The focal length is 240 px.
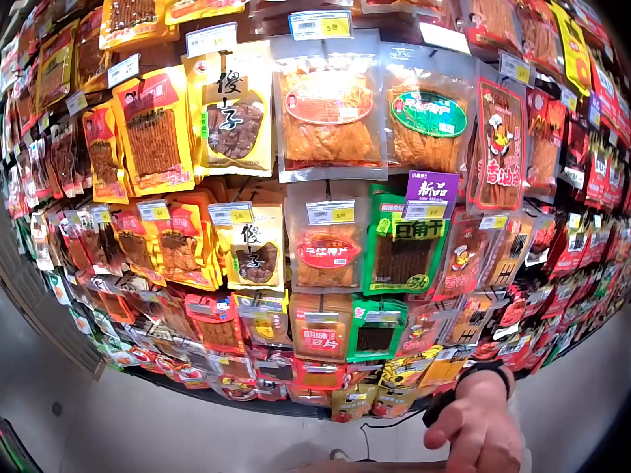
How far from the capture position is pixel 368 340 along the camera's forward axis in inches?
27.21

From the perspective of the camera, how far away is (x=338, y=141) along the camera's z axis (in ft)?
1.132

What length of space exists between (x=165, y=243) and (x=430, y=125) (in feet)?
2.066

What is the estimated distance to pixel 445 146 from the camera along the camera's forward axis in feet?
1.103

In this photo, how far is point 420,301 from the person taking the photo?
2.218 ft

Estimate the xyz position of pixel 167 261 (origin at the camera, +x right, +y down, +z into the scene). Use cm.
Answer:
(-38.3, 6.8, 54.3)

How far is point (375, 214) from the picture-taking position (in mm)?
481

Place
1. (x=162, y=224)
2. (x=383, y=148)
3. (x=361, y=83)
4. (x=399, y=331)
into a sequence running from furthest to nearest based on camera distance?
(x=399, y=331), (x=162, y=224), (x=383, y=148), (x=361, y=83)

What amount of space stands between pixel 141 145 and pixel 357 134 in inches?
16.39

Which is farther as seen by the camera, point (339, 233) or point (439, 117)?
point (339, 233)

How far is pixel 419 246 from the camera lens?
50.5 centimetres

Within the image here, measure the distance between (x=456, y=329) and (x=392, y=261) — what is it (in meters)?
0.463

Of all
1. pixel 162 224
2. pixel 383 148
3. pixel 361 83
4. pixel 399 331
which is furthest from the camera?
pixel 399 331

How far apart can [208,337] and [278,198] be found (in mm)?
517

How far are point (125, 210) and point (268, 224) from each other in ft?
1.304

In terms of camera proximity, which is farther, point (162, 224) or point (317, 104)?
point (162, 224)

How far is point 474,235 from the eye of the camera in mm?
473

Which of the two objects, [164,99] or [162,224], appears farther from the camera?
[162,224]

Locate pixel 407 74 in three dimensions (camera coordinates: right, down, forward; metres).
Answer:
(0.162, -0.269, 0.320)

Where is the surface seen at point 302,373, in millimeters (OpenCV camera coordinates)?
(-42, 553, 868)

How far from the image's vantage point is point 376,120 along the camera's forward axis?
0.336m

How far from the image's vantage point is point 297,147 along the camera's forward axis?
36.1 cm

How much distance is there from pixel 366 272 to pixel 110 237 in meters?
0.748
